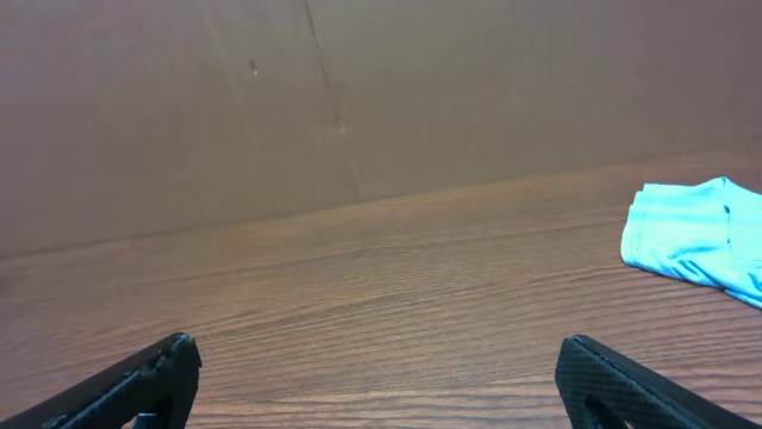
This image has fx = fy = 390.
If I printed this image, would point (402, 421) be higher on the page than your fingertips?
No.

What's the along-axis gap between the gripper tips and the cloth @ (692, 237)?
26.1 cm along the approach axis.

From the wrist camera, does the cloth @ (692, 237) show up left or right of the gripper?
My answer: right.

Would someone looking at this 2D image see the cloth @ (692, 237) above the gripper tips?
Yes.

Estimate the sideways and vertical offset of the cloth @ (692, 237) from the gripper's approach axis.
The gripper should go 30.6 cm right and 10.6 cm down.

